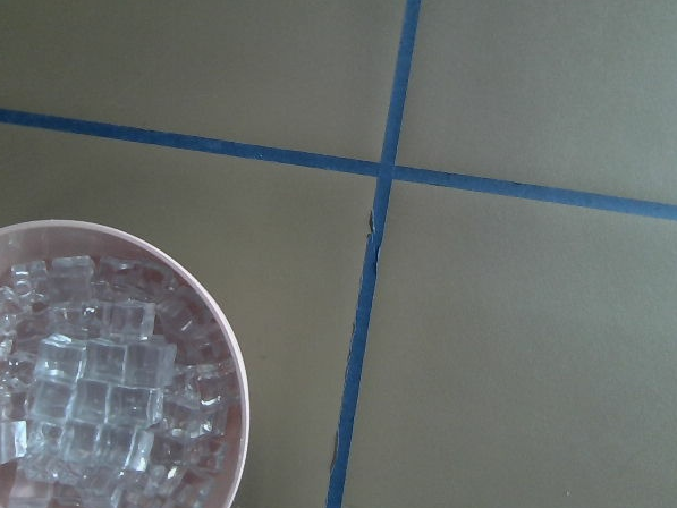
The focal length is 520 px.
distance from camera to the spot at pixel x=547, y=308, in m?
0.356
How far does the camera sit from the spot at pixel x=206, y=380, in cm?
30.3
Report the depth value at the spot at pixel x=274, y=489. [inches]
14.0
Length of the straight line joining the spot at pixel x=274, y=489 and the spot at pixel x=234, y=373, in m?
0.110
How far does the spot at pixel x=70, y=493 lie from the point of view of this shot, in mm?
316
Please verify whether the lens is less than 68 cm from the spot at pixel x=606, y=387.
Yep.
